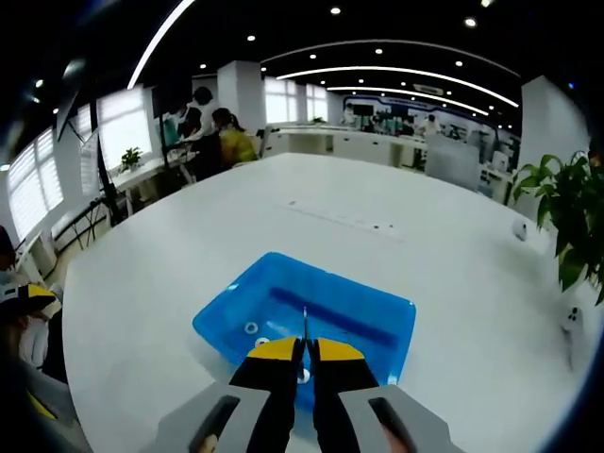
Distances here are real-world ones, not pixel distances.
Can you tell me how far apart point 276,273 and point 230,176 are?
23.86 inches

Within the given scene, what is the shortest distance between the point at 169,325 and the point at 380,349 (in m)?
0.249

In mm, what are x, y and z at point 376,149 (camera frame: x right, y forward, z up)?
(868, 2145, 1107)

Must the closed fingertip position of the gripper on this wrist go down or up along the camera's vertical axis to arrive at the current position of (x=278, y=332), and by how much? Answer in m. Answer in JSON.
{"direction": "down", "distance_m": 0.036}

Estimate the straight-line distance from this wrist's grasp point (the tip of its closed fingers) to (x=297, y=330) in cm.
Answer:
8.0

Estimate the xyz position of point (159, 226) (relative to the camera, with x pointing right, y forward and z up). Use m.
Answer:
(-0.367, 0.404, 0.033)

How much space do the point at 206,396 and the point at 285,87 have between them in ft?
19.749

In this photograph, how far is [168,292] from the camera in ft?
0.779

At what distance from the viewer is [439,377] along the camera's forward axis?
0.132 meters

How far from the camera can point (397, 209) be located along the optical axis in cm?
42.9

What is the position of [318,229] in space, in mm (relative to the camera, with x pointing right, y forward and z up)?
(25, 365, 19)

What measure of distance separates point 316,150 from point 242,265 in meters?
3.456

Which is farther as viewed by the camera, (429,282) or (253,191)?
(253,191)

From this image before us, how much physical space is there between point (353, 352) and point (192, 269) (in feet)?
0.925

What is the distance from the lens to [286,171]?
70.5 centimetres

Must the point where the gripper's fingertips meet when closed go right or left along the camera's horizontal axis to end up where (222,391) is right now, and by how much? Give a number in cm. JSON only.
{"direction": "left", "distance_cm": 3.1}

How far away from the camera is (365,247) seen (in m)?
0.315

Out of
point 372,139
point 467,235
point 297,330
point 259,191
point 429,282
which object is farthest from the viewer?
point 372,139

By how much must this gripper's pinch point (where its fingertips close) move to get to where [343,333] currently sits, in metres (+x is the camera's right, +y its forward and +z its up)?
(0.036, 0.065, -0.036)

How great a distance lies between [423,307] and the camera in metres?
0.210

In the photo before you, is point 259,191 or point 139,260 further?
point 259,191

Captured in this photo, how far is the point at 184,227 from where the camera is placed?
0.390 m

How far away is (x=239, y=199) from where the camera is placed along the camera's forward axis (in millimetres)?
501

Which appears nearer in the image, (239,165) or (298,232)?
(298,232)

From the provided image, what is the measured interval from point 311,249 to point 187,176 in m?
2.110

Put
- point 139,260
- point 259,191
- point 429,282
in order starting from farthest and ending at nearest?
point 259,191, point 139,260, point 429,282

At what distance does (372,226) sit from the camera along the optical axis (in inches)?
14.64
